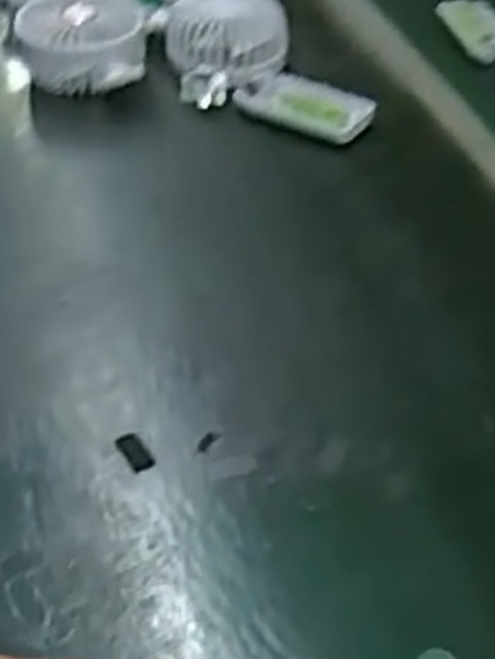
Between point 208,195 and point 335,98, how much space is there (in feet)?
0.421

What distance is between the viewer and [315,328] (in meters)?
0.495

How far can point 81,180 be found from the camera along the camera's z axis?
0.615 meters

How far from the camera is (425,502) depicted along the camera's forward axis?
0.416 metres

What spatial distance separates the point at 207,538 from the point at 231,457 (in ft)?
0.150

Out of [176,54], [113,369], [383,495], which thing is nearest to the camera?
[383,495]

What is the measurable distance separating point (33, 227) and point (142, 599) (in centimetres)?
27.2

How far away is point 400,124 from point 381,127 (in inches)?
0.62

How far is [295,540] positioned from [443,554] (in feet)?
0.209

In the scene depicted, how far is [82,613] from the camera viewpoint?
0.376 m

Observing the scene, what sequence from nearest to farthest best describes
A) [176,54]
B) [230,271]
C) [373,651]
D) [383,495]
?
[373,651] → [383,495] → [230,271] → [176,54]

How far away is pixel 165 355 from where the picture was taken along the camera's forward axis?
1.609 ft

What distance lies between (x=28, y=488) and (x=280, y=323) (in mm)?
156

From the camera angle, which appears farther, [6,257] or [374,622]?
[6,257]

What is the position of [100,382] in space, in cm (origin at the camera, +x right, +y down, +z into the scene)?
(-7.2, 2.7, 47.1)

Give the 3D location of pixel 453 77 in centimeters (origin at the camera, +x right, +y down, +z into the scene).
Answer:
(17.2, -20.9, 79.5)

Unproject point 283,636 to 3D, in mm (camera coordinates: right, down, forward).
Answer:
(14, 121, 365)

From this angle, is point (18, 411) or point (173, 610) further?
point (18, 411)

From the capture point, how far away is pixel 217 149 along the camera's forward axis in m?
0.652

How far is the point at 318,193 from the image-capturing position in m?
0.598

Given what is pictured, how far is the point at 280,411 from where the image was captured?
1.487ft

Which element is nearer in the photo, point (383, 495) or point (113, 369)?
point (383, 495)

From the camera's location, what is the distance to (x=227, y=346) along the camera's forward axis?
494mm
